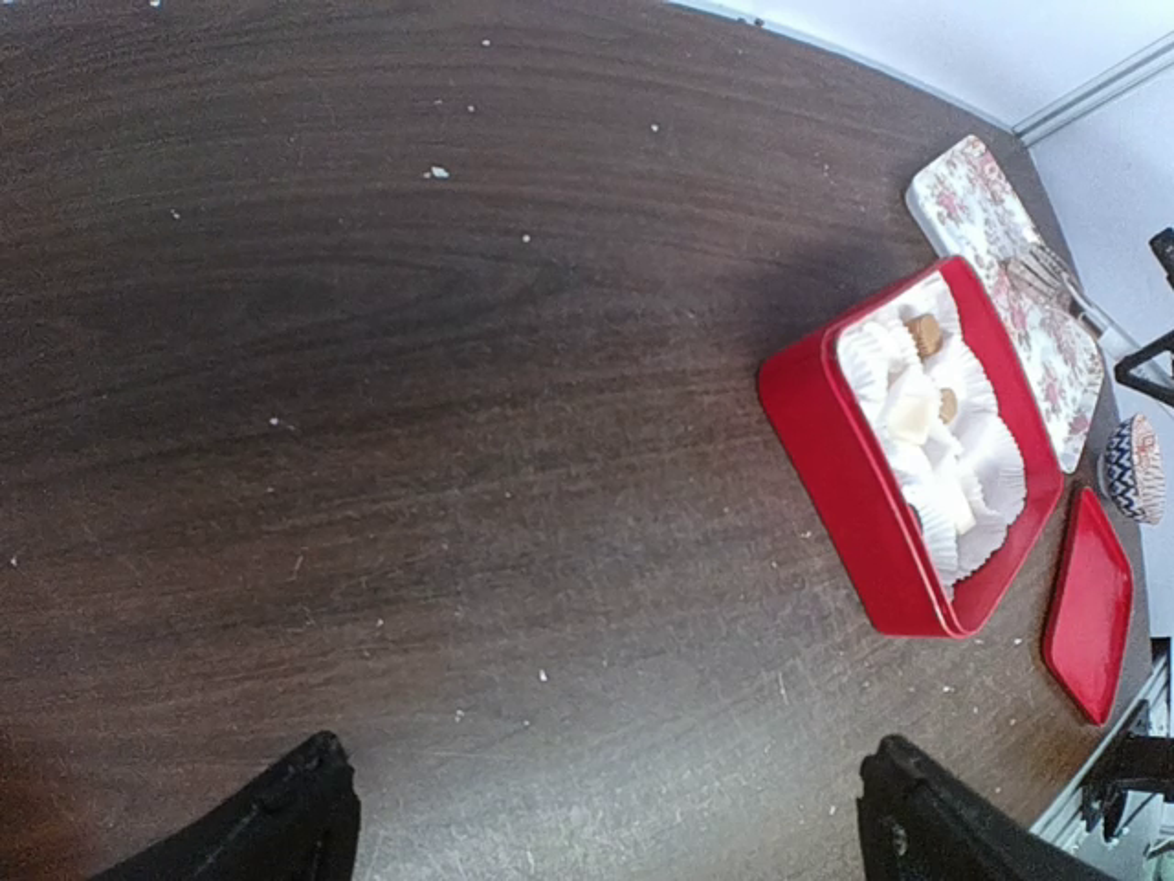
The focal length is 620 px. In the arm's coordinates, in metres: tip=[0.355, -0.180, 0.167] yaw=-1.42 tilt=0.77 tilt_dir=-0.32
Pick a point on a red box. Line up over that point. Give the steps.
Red box: at (809, 402)
Spot straight below the gripper: (452, 677)
Error right in the picture: about 0.161 m
Error up in the picture: about 0.126 m
Picture right, in the arm's axes = (cos(yaw), sin(yaw)) = (cos(-1.42), sin(-1.42)) = (0.150, -0.989)
Picture up, in the arm's axes = (-sin(yaw), cos(yaw)) = (0.989, 0.150)
Move = error right * picture right + error up * picture up = 0.161 * (0.150, -0.989) + 0.126 * (0.989, 0.150) = (0.149, -0.140) m
Target = tip + move = (0.355, -0.180) + (0.149, -0.140) = (0.504, -0.320) m
Length of the move = sqrt(0.149^2 + (-0.140)^2) = 0.204 m
Lined up already (within 0.02 m)? 0.204 >= 0.02, so no
